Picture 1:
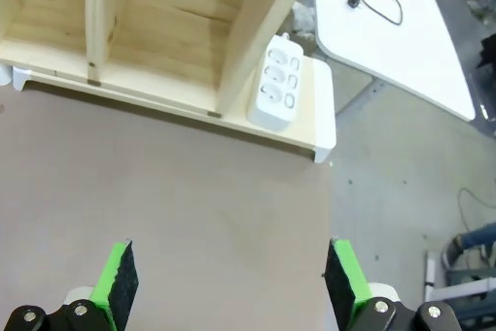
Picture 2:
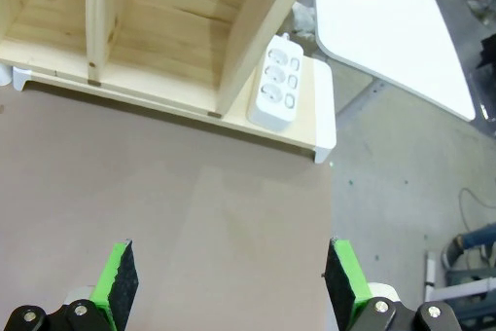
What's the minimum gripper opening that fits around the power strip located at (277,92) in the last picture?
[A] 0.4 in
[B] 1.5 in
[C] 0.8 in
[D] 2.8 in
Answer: D
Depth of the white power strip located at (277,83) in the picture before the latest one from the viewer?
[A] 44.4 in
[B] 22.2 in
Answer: B
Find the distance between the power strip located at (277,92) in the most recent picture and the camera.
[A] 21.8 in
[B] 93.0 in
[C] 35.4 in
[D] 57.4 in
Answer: A
